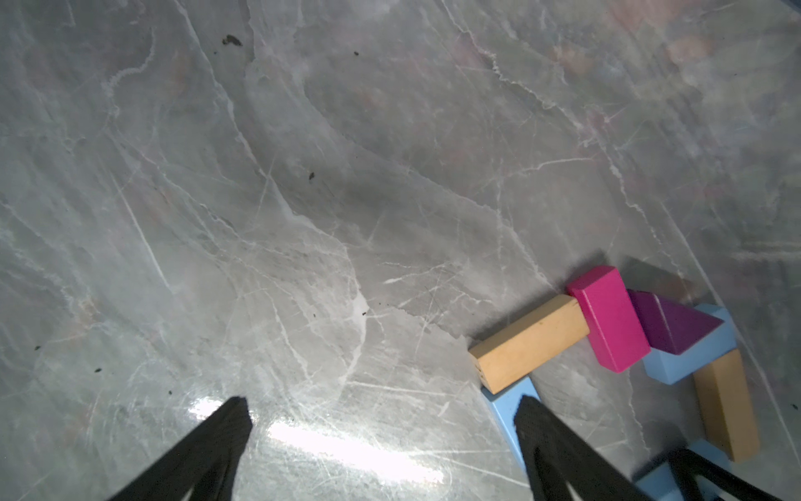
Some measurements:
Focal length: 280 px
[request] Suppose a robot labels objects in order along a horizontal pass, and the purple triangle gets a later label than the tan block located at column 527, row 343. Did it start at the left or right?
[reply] left
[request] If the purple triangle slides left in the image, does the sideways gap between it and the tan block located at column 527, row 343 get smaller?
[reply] yes
